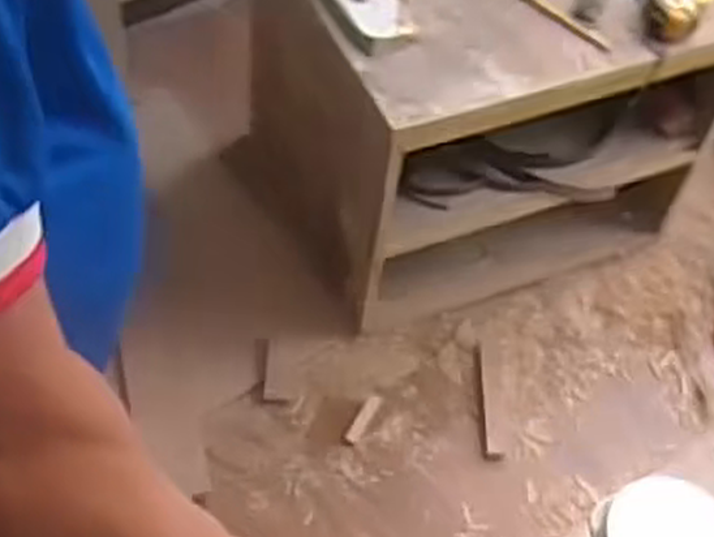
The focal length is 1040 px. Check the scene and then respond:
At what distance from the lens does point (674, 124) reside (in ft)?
5.416

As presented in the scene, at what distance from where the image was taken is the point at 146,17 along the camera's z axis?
1.836 metres

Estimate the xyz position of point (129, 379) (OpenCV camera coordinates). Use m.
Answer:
(-0.329, 0.161, 1.503)

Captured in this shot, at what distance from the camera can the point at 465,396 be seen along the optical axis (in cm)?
161.0

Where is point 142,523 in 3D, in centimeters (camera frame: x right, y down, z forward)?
(-9.1, 10.8, 44.0)

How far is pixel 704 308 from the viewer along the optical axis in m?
1.749

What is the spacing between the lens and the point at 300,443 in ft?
5.091

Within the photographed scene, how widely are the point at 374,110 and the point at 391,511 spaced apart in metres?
0.574

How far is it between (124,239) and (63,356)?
0.200 metres

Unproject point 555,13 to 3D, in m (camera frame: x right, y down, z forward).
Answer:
(0.275, -0.353, 1.457)

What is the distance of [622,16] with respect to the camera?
1.462 m

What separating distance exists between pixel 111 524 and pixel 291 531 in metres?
1.079

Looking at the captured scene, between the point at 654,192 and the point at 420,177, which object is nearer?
the point at 420,177

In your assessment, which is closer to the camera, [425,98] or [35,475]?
[35,475]

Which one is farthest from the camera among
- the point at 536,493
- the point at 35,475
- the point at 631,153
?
the point at 631,153

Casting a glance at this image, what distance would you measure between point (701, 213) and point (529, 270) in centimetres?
37.4

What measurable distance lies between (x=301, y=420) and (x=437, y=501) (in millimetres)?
236

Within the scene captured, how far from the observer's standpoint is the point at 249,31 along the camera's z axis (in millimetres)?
1814

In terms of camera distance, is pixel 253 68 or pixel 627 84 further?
pixel 253 68

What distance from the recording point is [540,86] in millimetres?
1350

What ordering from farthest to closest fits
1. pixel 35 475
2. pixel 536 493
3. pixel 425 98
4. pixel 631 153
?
pixel 631 153, pixel 536 493, pixel 425 98, pixel 35 475

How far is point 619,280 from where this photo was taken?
176.1 centimetres

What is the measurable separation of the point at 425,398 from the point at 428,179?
338mm
